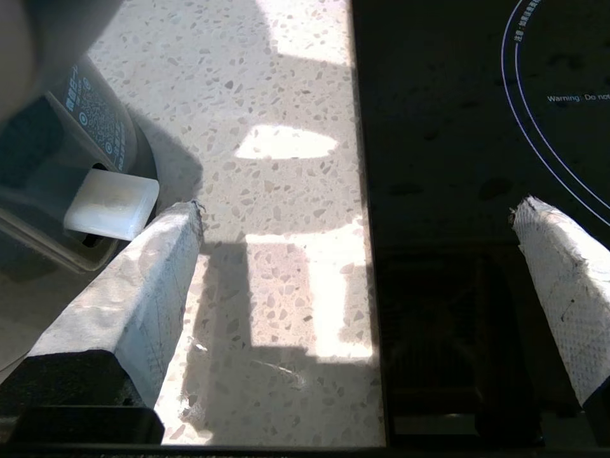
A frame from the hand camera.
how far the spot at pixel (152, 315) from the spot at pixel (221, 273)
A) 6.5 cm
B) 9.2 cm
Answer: A
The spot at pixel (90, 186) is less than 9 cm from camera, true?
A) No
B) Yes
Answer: A
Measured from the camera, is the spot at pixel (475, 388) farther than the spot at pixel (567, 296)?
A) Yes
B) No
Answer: A
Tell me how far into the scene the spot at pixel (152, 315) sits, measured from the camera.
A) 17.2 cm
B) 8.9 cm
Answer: B
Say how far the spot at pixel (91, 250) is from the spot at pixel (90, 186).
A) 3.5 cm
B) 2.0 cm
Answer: B
